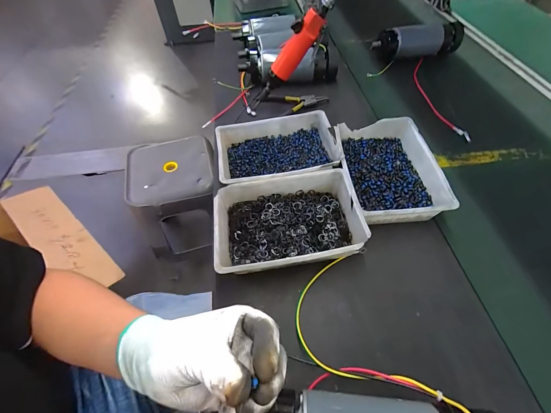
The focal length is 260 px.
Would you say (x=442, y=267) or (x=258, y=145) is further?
(x=258, y=145)

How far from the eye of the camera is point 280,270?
1.234 feet

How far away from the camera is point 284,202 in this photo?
0.417 meters

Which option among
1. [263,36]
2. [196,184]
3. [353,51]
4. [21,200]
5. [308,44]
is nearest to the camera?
[308,44]

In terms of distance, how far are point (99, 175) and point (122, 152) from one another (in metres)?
0.195

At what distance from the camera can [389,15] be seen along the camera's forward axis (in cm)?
92.7

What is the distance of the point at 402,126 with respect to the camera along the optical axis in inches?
18.90

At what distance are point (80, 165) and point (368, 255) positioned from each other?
1839 mm

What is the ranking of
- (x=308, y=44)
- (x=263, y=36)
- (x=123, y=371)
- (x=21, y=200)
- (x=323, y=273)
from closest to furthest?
1. (x=123, y=371)
2. (x=323, y=273)
3. (x=308, y=44)
4. (x=263, y=36)
5. (x=21, y=200)

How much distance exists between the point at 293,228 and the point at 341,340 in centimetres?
15.8

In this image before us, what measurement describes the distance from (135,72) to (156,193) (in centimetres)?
208.5

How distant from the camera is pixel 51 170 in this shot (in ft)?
5.286

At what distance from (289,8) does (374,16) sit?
307mm

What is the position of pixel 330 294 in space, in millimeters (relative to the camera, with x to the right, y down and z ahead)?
(75, 120, 358)

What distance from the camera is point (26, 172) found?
1581 mm

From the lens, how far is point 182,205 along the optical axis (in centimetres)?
85.5

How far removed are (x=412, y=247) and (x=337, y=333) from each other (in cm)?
17.2

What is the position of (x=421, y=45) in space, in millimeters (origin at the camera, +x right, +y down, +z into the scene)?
(389, -429, 699)

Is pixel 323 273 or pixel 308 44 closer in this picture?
pixel 323 273

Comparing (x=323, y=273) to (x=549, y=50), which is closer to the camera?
(x=323, y=273)

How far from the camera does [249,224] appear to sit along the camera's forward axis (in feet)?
1.312

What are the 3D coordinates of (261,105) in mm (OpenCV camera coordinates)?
(-32, -235, 612)

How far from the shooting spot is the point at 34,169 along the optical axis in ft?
5.288
